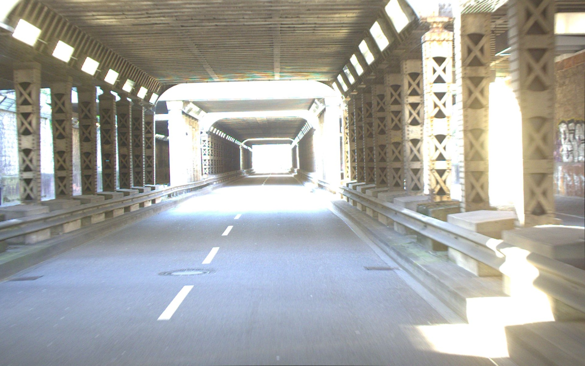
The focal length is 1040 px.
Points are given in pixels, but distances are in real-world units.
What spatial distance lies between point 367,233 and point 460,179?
4460mm

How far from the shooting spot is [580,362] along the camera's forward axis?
7.12 meters

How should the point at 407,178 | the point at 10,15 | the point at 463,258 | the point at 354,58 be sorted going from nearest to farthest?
the point at 463,258
the point at 10,15
the point at 407,178
the point at 354,58

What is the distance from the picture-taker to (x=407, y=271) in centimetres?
1499

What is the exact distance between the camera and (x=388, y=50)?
25.3 metres

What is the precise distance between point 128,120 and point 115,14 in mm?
12478

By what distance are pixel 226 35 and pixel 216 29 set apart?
61.4 inches

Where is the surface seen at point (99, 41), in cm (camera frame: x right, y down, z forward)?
(-475, -339, 2593)

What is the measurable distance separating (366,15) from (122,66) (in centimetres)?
920

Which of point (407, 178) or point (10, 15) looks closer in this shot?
point (10, 15)

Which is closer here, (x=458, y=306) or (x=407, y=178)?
(x=458, y=306)

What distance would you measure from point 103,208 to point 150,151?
12.2 metres

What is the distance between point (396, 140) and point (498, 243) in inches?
663

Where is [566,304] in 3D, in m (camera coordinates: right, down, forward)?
(2.24, 1.01, 8.46)

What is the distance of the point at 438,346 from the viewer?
889 centimetres

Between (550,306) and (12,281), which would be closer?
(550,306)

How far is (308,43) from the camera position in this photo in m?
28.7

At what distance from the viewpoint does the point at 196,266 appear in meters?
15.8

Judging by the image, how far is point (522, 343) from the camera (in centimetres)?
814

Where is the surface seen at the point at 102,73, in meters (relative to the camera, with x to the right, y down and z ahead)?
(-4.84, -2.71, 26.81)

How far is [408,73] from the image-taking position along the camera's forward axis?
79.4ft

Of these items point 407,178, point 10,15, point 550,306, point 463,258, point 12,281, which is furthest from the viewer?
point 407,178

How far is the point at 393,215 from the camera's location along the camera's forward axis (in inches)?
878
